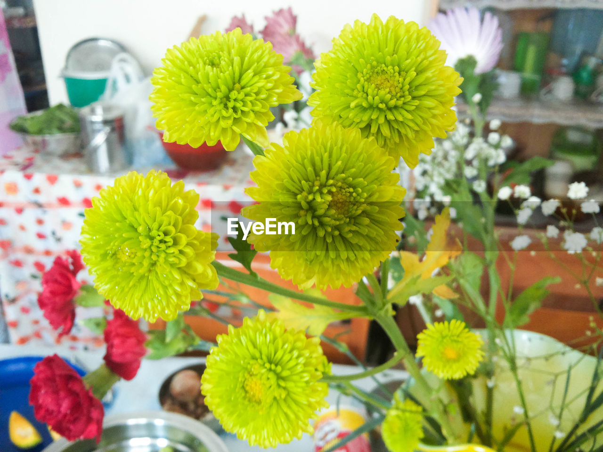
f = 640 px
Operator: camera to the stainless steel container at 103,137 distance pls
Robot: Around 134.7 centimeters.
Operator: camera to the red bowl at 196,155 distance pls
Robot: Around 136.3 centimeters.
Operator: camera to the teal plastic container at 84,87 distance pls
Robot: Around 151.0 centimeters.
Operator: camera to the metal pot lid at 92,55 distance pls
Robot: Around 158.7 centimeters.
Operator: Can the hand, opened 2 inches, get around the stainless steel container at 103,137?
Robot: No.
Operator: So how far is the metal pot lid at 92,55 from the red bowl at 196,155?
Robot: Around 45.9 centimeters.
